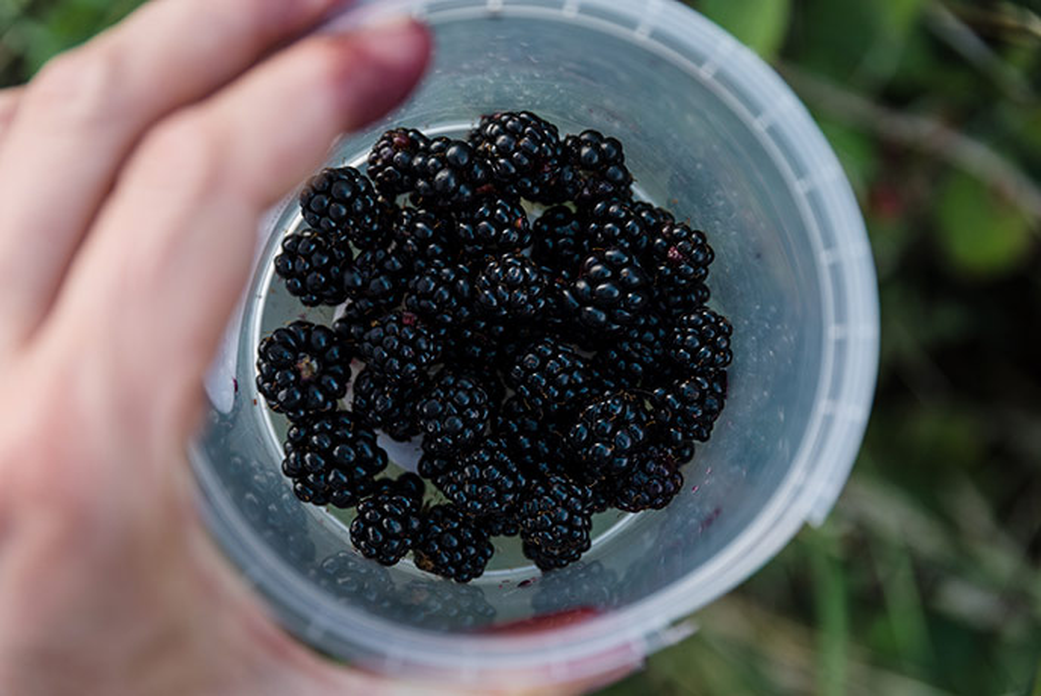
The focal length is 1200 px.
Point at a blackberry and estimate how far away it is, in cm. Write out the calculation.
Location: (332, 459)
Endpoints: (286, 456), (386, 463)
Span in pixels = sqrt((386 - 286)^2 + (463 - 456)^2) = 100 px
True span: about 2.0 cm
Depth = focal length * true span / span in pixels = 1200 * 2.0 / 100 = 24.0 cm
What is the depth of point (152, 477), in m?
0.18
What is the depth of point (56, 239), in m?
0.19
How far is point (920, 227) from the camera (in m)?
0.33
